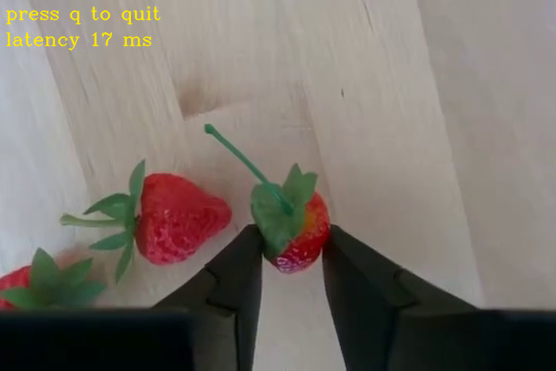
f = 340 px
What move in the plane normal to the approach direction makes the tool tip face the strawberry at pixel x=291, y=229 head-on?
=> 0.3 cm to the left and 1.1 cm up.
